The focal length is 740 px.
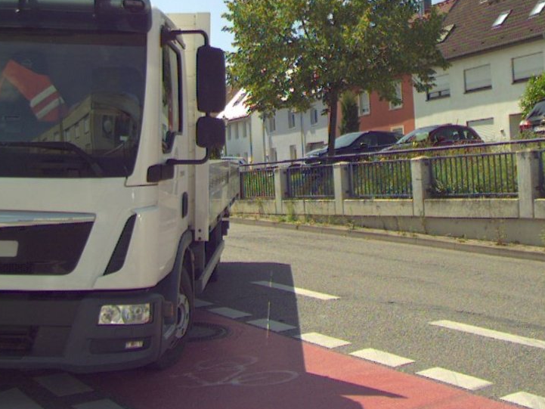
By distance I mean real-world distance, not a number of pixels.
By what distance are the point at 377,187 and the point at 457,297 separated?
27.6ft

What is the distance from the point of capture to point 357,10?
780 inches

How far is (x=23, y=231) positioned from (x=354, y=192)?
13203 mm

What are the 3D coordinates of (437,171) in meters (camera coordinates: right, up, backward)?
(3.27, 0.63, -14.95)

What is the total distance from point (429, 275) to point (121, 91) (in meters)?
5.61

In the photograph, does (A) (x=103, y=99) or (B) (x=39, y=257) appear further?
(A) (x=103, y=99)

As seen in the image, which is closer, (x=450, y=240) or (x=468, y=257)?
(x=468, y=257)

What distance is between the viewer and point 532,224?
13.1m

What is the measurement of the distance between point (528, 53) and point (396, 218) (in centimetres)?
2715

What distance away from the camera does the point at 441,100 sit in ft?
149

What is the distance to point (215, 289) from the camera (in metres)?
8.68

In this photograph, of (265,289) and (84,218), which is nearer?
(84,218)

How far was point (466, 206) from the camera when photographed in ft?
46.3

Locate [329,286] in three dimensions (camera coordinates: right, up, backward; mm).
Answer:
(671, -933, -8953)

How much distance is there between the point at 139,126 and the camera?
4.70m

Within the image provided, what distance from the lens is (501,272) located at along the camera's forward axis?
10.3m

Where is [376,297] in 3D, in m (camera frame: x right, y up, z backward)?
(1.17, -1.00, -8.49)

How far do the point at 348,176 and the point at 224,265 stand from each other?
882cm

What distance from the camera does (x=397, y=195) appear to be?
51.2 feet

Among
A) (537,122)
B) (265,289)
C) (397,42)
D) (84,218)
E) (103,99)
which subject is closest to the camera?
(84,218)

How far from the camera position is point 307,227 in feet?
55.9

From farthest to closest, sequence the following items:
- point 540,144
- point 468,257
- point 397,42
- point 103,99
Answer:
point 397,42
point 540,144
point 468,257
point 103,99

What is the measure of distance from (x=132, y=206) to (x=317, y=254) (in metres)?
7.59
